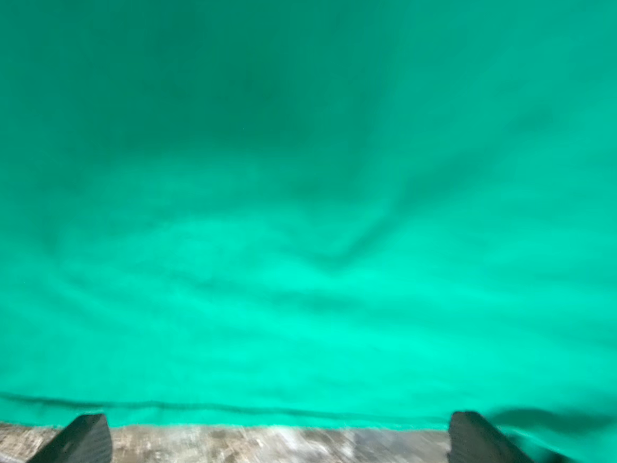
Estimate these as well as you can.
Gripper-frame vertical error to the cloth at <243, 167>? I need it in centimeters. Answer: 5.2 up
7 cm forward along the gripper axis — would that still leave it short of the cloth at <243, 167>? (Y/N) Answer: N
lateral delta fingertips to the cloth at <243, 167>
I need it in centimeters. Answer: 1.1 to the left
